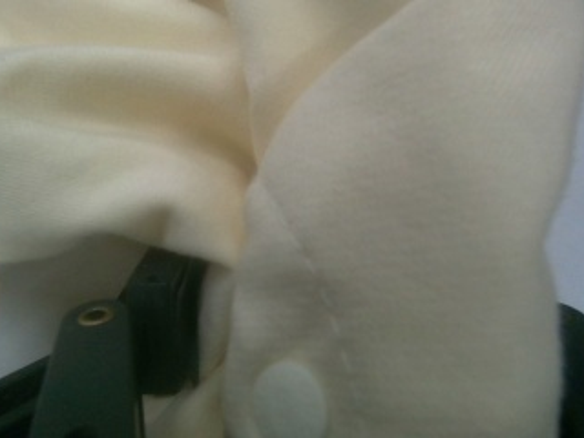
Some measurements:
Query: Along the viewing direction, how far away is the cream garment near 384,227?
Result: 2.2 inches
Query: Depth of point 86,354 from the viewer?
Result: 2.4 inches
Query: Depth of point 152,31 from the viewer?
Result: 3.2 inches
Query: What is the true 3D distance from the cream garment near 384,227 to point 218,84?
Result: 1.7 inches
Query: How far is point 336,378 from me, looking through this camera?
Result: 2.4 inches
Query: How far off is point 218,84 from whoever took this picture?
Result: 3.0 inches
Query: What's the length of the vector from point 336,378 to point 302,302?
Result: 0.5 inches
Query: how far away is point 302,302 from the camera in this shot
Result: 2.5 inches
